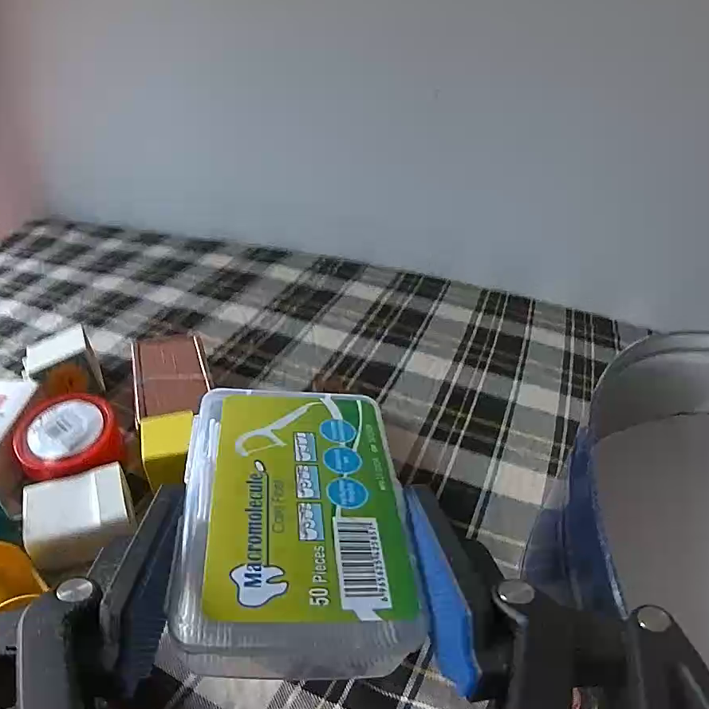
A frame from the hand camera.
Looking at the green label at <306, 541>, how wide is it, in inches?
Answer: Roughly 1.6 inches
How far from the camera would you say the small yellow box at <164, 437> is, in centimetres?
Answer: Roughly 20.4 centimetres
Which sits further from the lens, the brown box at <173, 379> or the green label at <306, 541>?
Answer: The brown box
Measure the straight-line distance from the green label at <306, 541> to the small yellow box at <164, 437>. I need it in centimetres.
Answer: Roughly 12.3 centimetres
